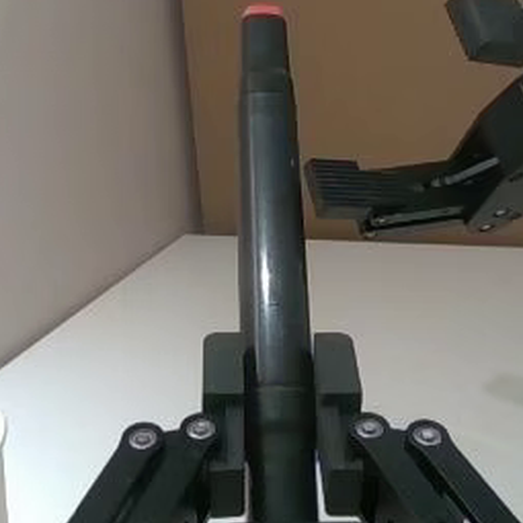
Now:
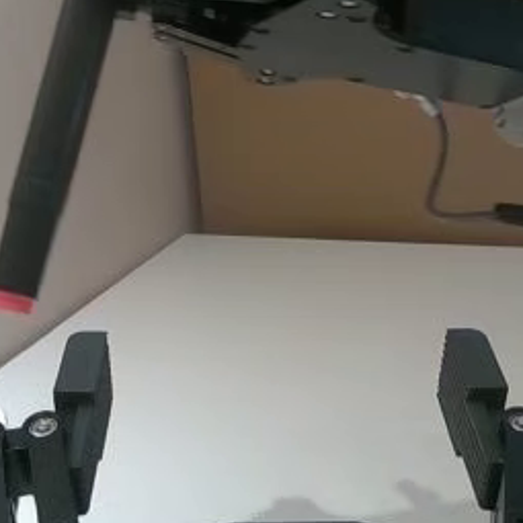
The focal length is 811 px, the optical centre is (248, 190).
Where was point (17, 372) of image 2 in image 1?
[17, 373]
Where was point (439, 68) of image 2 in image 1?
moved
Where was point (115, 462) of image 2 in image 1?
hidden
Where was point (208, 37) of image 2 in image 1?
moved
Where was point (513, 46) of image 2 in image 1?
moved
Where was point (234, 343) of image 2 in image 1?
hidden
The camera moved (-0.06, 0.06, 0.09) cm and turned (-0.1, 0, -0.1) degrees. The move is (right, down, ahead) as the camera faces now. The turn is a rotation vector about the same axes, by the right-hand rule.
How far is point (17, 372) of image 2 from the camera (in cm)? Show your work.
Match in image 1: (17, 373)
Lens distortion: small
With the camera's turn undone = (17, 373) rotated by (0.1, 0, 0.1) degrees = (17, 371)
Parallax in y = 371 - 372 = -1 px, too small to triangulate
Depth by eye: about 58.2 cm
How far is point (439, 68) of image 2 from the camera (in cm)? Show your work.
Match in image 1: it moved, so can't triangulate
Depth by eye: about 25.2 cm
